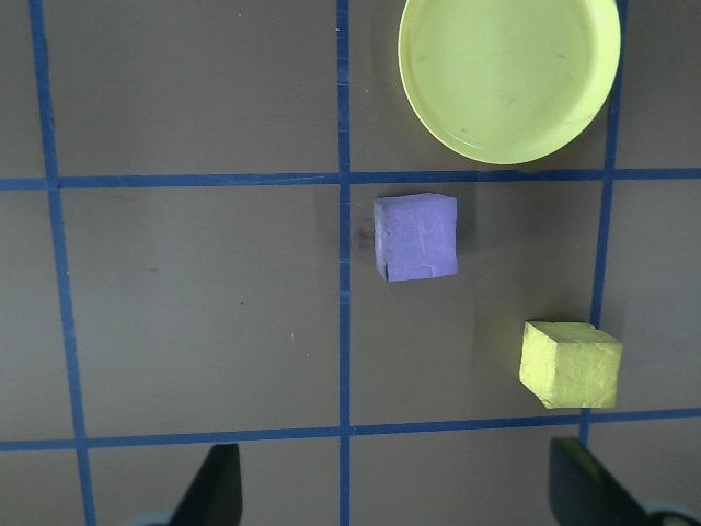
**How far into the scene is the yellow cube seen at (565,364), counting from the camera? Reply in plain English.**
The depth is 42.6 cm.

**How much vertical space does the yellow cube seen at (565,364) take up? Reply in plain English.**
It stands 6.4 cm high.

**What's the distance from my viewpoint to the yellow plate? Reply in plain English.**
Around 43.2 cm.

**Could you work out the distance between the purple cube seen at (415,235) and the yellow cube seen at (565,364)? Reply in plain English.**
Approximately 17.2 cm.

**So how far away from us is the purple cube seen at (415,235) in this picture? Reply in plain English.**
I'd estimate 39.4 cm.

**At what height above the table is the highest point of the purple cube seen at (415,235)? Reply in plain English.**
Its top is 6.2 cm up.

